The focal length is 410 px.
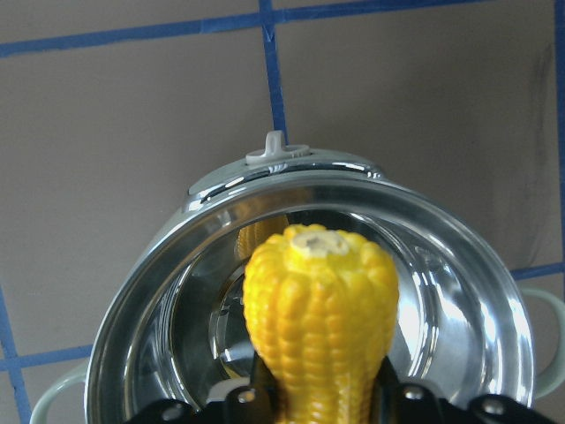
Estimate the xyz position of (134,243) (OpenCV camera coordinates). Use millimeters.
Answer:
(-121, 26, 325)

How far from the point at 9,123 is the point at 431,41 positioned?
33.1cm

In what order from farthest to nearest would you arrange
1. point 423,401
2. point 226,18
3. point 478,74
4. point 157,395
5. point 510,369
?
1. point 478,74
2. point 226,18
3. point 157,395
4. point 510,369
5. point 423,401

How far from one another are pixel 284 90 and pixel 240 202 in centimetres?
15.0

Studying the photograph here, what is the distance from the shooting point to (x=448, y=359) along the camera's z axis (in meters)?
0.271

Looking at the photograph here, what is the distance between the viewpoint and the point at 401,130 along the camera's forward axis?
0.333m

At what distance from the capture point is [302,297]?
0.114 meters

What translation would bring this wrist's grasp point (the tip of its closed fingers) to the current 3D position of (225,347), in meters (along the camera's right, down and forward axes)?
(-0.056, 0.041, 0.137)

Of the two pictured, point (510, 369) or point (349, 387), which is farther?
point (510, 369)

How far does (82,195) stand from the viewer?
12.47 inches

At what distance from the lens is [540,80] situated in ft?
1.107

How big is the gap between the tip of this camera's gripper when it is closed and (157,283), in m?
0.092

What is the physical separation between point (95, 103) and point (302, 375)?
27.2 cm

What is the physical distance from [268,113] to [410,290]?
17.0cm

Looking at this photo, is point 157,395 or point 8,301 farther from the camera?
point 8,301

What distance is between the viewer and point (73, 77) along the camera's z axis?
11.99 inches

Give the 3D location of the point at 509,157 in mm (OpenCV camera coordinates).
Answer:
(189, -45, 344)

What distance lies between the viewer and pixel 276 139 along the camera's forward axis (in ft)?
0.756

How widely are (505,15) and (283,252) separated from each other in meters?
0.316

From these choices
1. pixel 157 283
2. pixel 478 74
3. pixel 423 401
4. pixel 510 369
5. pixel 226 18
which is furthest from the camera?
pixel 478 74

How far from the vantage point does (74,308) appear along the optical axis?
0.328 metres

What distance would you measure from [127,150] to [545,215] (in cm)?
35.4

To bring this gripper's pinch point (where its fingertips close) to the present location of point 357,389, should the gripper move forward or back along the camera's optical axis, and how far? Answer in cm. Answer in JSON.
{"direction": "back", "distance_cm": 3.7}

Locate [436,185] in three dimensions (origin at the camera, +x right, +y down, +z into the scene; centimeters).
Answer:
(12.6, -2.2, 34.2)

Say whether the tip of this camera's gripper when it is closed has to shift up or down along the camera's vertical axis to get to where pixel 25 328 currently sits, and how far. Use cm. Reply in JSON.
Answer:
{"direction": "down", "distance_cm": 3.5}

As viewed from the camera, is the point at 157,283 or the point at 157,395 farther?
the point at 157,395

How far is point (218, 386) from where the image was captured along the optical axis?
0.120 m
